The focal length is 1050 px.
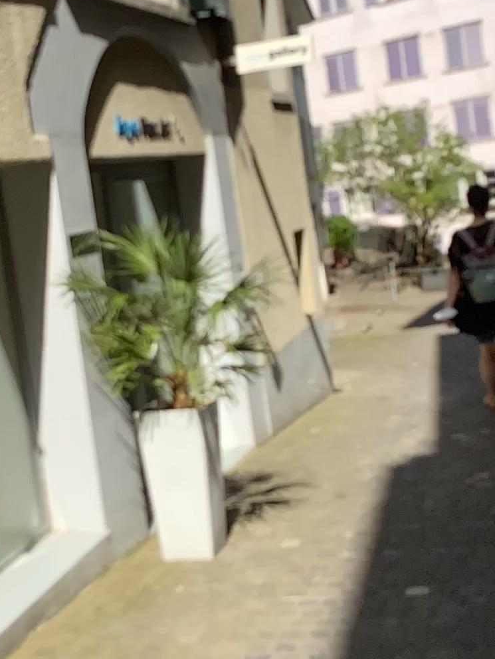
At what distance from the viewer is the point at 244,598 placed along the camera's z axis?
4289mm

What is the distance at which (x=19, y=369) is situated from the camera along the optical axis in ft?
16.2

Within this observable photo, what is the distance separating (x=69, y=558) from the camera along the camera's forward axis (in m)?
4.77

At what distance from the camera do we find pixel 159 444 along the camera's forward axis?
4.86 meters

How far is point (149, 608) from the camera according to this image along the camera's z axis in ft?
14.1

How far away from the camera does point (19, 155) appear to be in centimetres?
443
